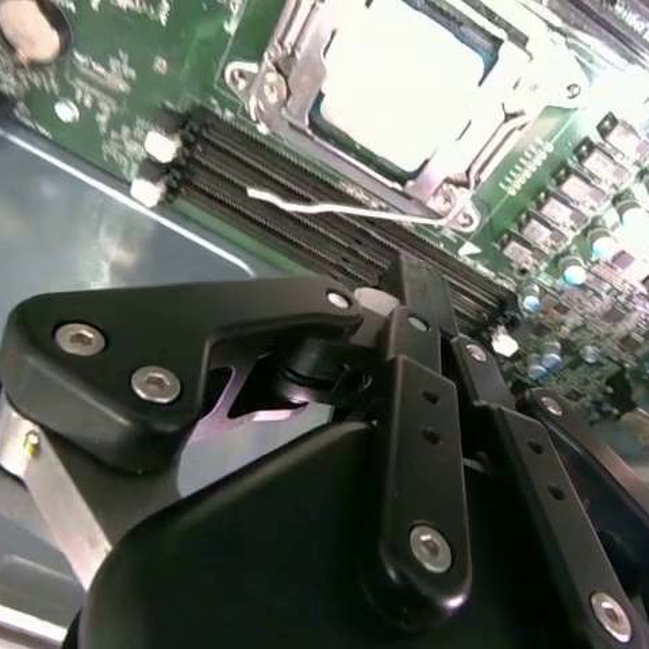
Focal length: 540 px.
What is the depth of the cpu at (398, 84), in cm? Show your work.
Real span ≈ 4.9 cm
Edges: (334, 37), (461, 129)
Span in the image = √((461 − 334)² + (129 − 37)²) = 157 px
Distance = focal length × real span / span in the image = 540 × 4.9 / 157 = 16.9 cm
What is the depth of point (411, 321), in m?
0.12
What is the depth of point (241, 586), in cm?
5.6
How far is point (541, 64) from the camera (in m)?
0.16
